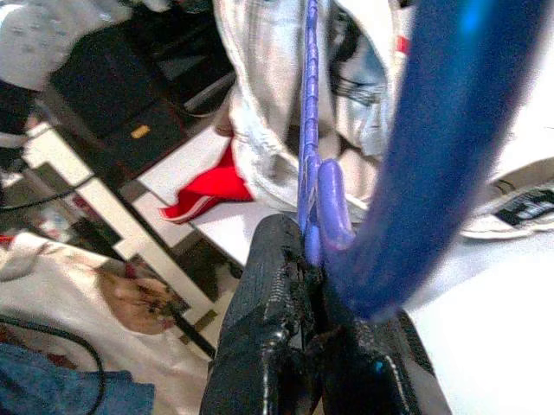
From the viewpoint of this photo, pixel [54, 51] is 25.5 cm away.
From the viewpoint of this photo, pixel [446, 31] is 6.1 cm away.
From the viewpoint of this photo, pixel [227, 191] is 40.6 cm away.
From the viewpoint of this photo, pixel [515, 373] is 16.9 cm away.
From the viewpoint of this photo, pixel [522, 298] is 19.2 cm away.
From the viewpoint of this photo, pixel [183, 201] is 43.9 cm away.
